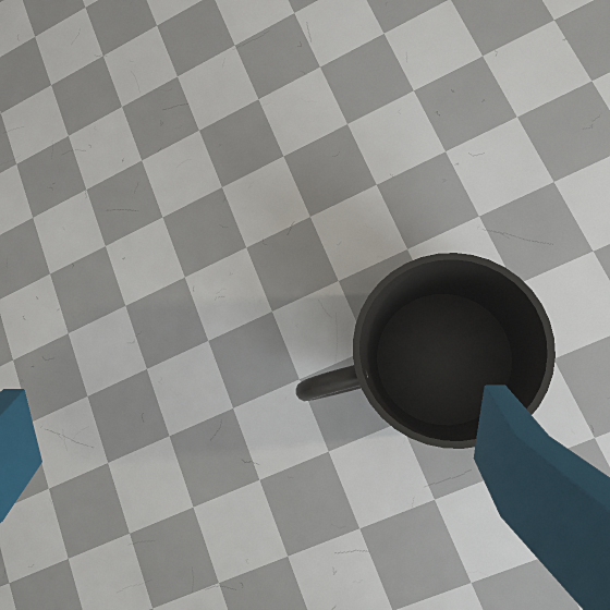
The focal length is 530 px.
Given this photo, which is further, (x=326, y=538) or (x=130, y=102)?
(x=130, y=102)

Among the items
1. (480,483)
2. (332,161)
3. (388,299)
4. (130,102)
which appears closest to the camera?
(388,299)

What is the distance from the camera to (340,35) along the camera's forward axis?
0.356 meters

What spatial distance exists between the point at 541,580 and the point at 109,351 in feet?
0.962

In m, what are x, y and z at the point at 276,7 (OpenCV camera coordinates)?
(-0.020, -0.208, 0.370)

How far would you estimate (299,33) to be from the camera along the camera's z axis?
363mm

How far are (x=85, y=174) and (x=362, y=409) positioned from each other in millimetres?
257

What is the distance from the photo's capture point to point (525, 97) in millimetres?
323

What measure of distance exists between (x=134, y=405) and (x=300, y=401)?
112 mm

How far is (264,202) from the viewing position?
350mm

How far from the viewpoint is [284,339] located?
0.334 metres

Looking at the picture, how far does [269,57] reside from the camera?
0.365 metres

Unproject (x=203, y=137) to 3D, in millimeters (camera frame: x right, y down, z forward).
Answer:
(-70, -116, 367)

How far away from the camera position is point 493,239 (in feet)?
1.033

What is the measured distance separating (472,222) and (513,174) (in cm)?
3.8

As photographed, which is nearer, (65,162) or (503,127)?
(503,127)

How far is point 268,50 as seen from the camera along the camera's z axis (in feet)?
1.201
